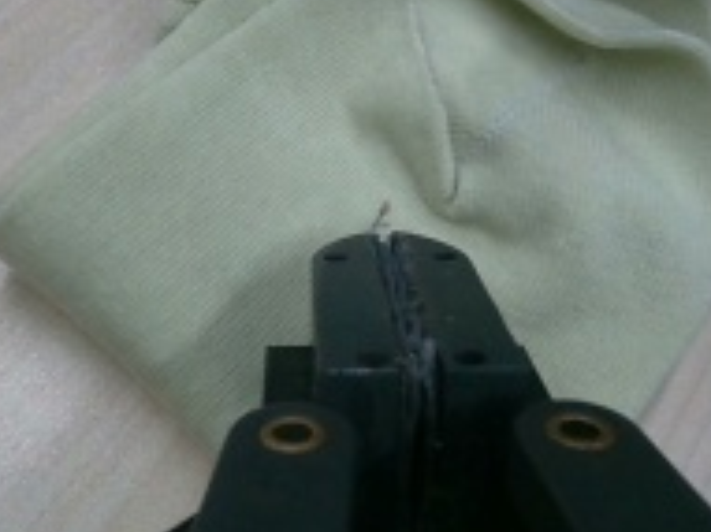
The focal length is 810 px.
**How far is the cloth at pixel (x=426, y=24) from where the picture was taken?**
4.5 inches

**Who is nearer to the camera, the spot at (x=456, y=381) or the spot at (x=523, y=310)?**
The spot at (x=456, y=381)

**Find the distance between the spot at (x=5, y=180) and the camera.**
4.7 inches

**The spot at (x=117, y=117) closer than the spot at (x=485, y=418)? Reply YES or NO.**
NO

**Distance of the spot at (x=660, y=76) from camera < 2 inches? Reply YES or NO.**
NO

